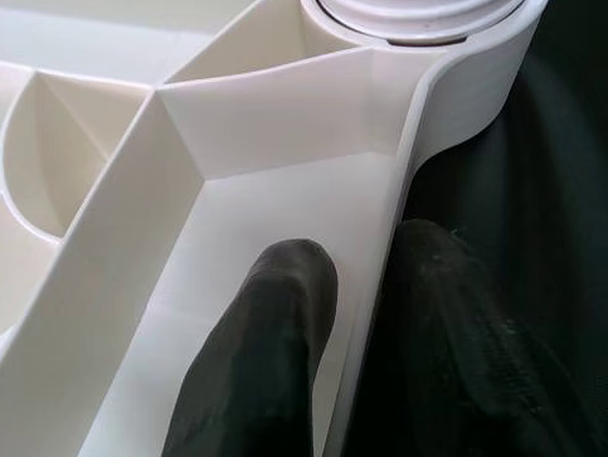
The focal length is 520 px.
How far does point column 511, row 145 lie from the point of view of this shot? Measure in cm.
The depth is 13.6 cm.
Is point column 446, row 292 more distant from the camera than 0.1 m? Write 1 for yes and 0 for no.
0
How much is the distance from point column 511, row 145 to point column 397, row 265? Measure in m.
0.071 m
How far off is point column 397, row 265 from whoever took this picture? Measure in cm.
It's about 8.4 cm away.
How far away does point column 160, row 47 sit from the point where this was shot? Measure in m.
Point column 160, row 47 sits about 0.189 m away.
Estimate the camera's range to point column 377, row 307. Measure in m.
Roughly 0.085 m from the viewpoint.
